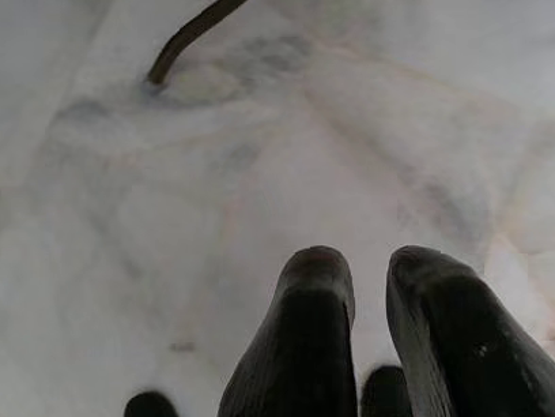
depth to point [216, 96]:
0.78 m.
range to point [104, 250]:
0.77 m.
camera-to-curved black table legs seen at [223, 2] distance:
0.65 m.
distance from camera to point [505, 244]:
0.62 m.
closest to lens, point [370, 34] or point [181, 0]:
Point [370, 34].
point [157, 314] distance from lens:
0.72 m.
